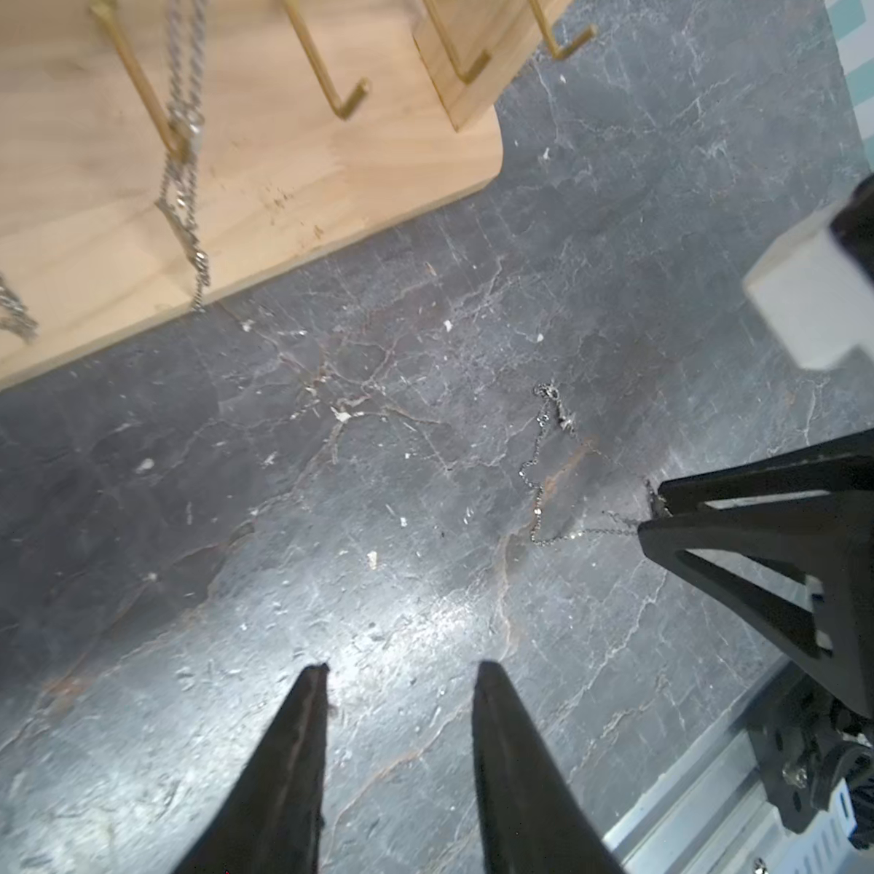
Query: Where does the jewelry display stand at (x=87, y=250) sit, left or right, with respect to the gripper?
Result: left
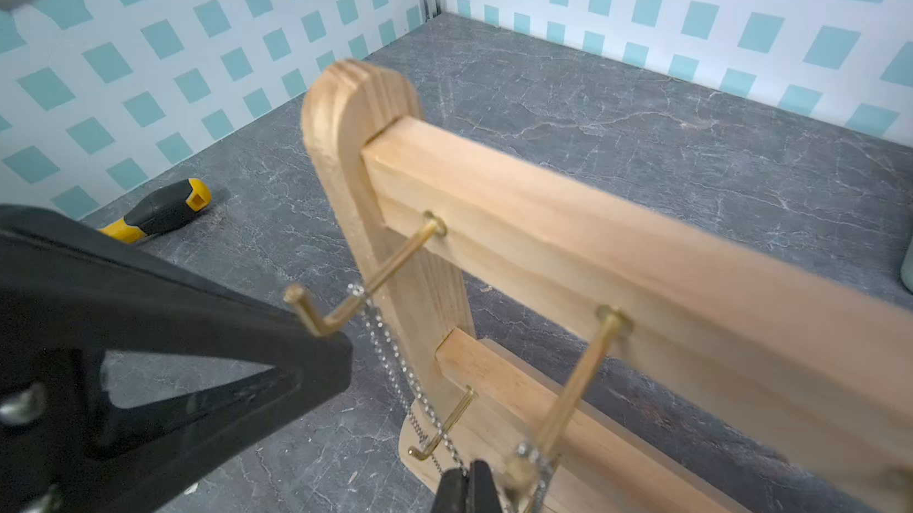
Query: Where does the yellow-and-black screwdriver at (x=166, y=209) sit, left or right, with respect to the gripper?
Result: left
